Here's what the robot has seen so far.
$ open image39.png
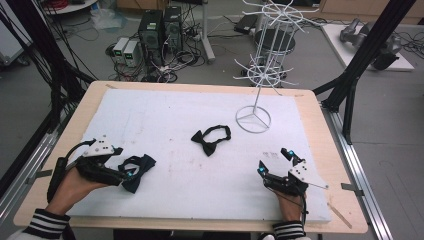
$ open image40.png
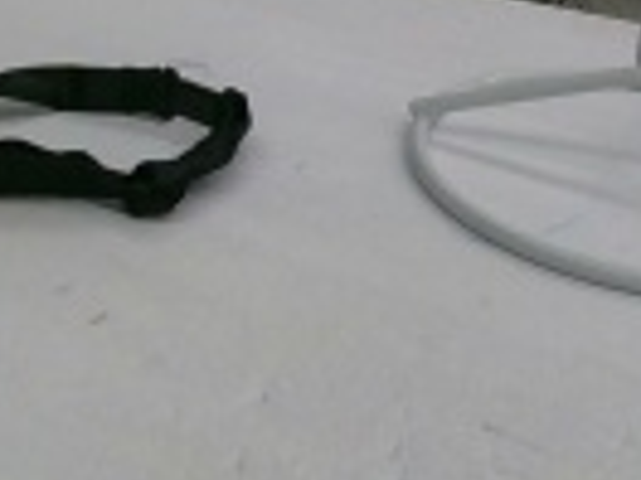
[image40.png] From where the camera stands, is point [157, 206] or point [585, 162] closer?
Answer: Point [157, 206].
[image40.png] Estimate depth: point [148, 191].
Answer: About 261 millimetres.
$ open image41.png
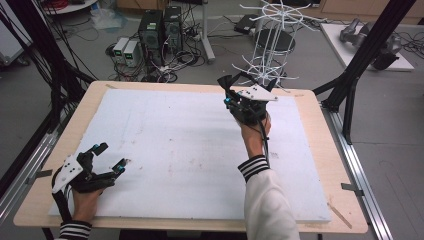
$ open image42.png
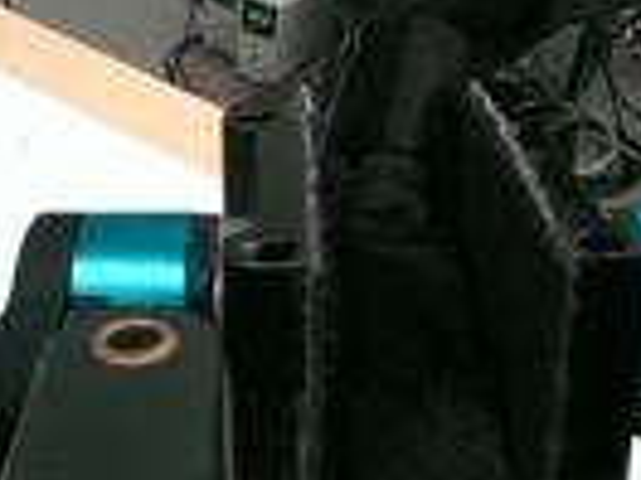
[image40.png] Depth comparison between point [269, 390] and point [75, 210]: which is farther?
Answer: Point [75, 210].
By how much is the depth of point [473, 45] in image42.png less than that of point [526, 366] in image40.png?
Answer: 125 millimetres.
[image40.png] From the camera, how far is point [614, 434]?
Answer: About 209 millimetres.
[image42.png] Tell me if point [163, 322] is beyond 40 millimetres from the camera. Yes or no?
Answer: Yes.
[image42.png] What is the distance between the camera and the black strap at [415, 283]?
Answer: About 93 millimetres.
